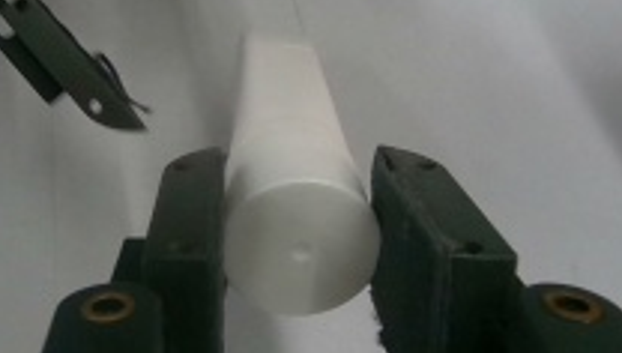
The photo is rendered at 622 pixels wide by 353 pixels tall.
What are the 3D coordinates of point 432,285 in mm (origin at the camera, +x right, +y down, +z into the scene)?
(14, 13, 78)

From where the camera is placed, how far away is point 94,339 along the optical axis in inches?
2.47

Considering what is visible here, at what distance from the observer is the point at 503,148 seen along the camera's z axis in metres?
0.208

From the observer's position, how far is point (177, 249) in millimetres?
74

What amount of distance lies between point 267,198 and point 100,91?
0.222ft

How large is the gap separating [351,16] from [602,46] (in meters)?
0.085

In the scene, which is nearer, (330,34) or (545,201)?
(545,201)

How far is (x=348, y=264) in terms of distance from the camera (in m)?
0.096

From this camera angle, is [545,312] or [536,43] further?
[536,43]

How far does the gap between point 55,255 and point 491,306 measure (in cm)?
14.7

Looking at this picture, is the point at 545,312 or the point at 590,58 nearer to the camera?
the point at 545,312

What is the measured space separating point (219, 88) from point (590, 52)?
12.5cm

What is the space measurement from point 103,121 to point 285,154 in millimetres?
64

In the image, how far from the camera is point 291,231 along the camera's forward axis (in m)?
0.093

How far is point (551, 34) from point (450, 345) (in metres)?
0.182

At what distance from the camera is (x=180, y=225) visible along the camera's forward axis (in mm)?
79

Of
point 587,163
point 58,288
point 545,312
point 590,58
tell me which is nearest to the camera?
point 545,312

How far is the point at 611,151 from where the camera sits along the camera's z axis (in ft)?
0.681

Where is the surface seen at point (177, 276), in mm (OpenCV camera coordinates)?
(-15, 11, 72)

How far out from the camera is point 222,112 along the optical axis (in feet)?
0.704

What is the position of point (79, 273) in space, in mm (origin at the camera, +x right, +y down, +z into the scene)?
(-68, 28, 185)

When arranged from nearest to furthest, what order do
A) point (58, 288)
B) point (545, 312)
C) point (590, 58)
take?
1. point (545, 312)
2. point (58, 288)
3. point (590, 58)

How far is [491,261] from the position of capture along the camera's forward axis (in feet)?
0.247
